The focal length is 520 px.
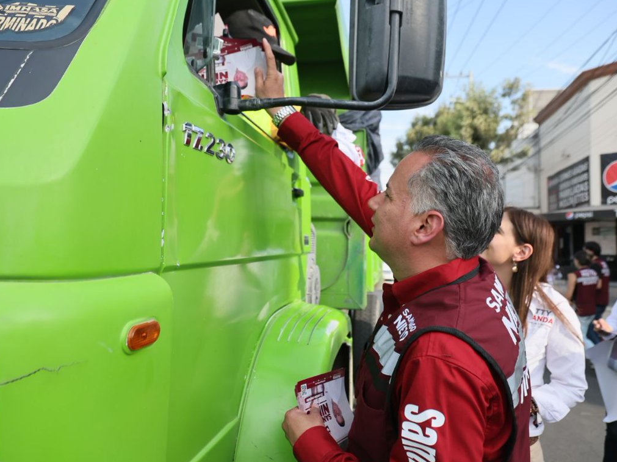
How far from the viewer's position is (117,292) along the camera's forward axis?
106 cm

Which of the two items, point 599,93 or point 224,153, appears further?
point 599,93

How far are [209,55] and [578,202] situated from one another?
71.3 feet

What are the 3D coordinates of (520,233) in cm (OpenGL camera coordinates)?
(97, -1, -238)

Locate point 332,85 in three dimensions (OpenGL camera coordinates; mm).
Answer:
(191, 1175, -4196)

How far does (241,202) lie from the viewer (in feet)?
5.61

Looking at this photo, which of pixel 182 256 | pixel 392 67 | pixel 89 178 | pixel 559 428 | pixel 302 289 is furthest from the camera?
pixel 559 428

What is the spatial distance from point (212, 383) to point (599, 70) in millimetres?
21623

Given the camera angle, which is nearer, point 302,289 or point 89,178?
point 89,178

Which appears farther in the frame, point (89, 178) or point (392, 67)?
point (392, 67)

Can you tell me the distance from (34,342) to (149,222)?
35 cm

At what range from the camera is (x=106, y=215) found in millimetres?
1063

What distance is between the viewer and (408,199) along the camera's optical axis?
1.43 m

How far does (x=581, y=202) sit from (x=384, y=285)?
2132 cm

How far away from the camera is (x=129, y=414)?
109 centimetres

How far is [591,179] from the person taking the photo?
63.2ft

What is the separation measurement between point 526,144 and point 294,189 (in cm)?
2548

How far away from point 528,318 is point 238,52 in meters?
1.69

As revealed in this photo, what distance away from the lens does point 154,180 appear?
1.20m

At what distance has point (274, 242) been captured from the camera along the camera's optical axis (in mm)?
2086

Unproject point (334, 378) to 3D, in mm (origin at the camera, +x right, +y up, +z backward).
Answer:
(83, -481, -1704)

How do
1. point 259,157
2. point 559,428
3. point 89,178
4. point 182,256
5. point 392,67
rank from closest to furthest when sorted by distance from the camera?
point 89,178 → point 182,256 → point 392,67 → point 259,157 → point 559,428

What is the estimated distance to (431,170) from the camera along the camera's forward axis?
4.55 ft
